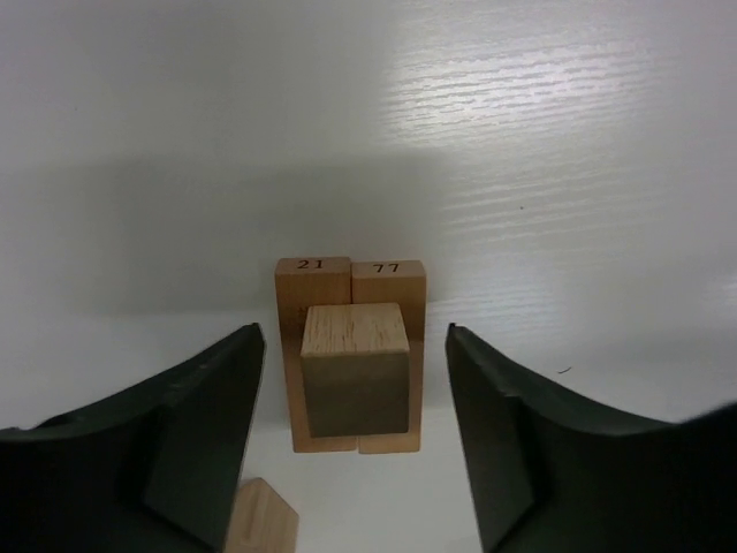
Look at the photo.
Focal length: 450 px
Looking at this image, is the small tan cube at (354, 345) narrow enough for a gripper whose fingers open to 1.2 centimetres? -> no
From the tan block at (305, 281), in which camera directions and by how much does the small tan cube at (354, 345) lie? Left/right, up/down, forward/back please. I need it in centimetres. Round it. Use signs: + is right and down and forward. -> 2, 2, -2
